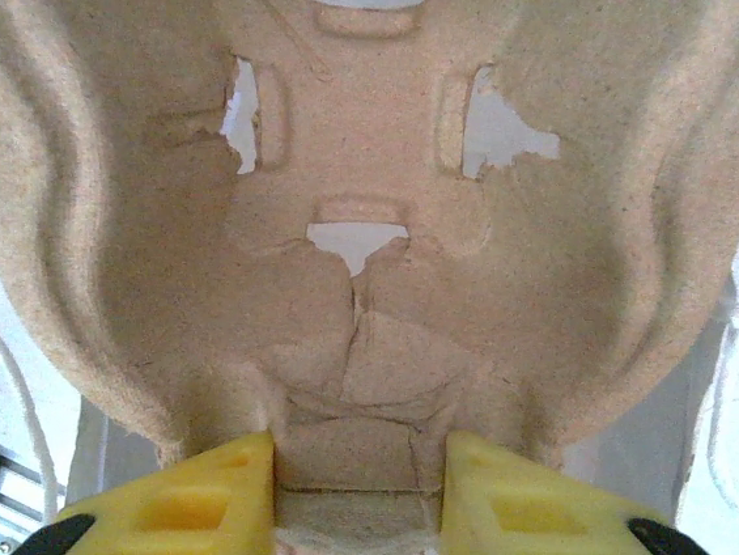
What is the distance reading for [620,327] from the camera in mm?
80

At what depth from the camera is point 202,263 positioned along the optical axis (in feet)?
0.316

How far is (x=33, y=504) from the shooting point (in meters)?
0.395

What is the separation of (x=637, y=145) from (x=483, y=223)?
40 millimetres

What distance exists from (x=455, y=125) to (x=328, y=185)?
0.093 ft

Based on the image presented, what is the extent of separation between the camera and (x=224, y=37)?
94 mm

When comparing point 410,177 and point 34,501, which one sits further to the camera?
point 34,501

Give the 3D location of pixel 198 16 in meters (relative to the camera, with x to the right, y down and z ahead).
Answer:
(-0.029, -0.045, 0.087)

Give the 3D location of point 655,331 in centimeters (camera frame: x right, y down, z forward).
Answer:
(4.3, 0.8, 7.8)

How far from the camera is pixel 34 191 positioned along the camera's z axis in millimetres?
64

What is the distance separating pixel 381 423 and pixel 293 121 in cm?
6.0

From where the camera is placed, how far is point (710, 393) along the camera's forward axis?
0.368 meters

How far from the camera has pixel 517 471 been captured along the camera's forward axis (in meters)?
0.077

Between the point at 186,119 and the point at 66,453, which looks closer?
the point at 186,119

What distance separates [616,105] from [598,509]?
5.5 cm

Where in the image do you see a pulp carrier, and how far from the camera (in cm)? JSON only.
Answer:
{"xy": [355, 225], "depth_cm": 11.0}

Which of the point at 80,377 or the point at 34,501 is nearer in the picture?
the point at 80,377

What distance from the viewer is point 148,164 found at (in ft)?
0.258
